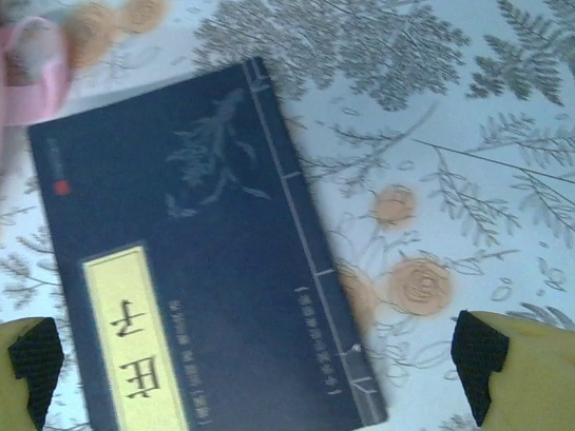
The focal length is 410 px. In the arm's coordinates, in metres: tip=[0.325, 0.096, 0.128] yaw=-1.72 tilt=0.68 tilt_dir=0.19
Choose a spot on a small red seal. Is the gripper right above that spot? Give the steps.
Small red seal: pixel (61, 188)
Where the gripper would land: (312, 296)
Offset right in the picture ≈ -0.122 m
Offset up in the picture ≈ 0.056 m
Picture right, in the arm's axes = (cos(yaw), sin(yaw)) = (cos(-1.72), sin(-1.72)) = (-0.149, -0.989)
Picture up, in the arm's axes = (-sin(yaw), cos(yaw)) = (0.989, -0.149)
Move = offset right × picture right + offset up × picture up = -0.122 × (-0.149, -0.989) + 0.056 × (0.989, -0.149) = (0.074, 0.112) m
Target = tip + move = (0.325, 0.096) + (0.074, 0.112) = (0.399, 0.208) m
Length of the move = √(0.074² + 0.112²) = 0.134 m
Lined up (within 0.02 m)? 0.134 ≥ 0.02, so no
